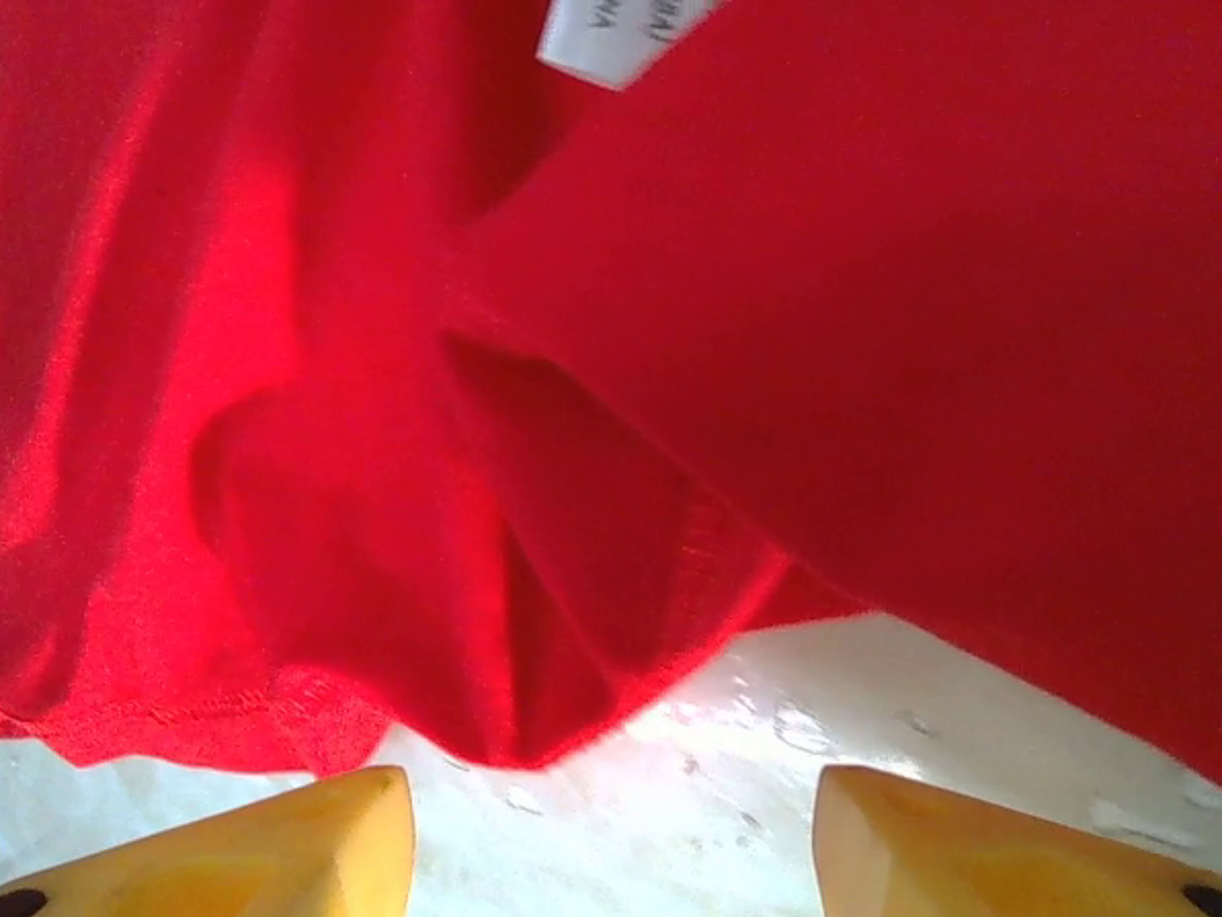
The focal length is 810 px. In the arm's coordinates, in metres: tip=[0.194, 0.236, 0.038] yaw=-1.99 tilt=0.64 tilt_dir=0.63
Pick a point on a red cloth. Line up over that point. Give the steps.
Red cloth: at (396, 241)
Going straight down, the gripper lands at: (721, 718)
Offset right in the picture ~ -0.049 m
Offset up in the picture ~ 0.070 m
Picture right, in the arm's axes = (cos(yaw), sin(yaw)) = (cos(-1.99), sin(-1.99)) = (-0.407, -0.913)
Picture up, in the arm's axes = (-sin(yaw), cos(yaw)) = (0.913, -0.407)
Move = offset right * picture right + offset up * picture up = -0.049 * (-0.407, -0.913) + 0.070 * (0.913, -0.407) = (0.084, 0.016) m
New position = tip + move = (0.194, 0.236) + (0.084, 0.016) = (0.278, 0.252) m
Distance to move = sqrt(0.084**2 + 0.016**2) = 0.086 m
Lined up to begin with (within 0.02 m)? 0.086 >= 0.02, so no
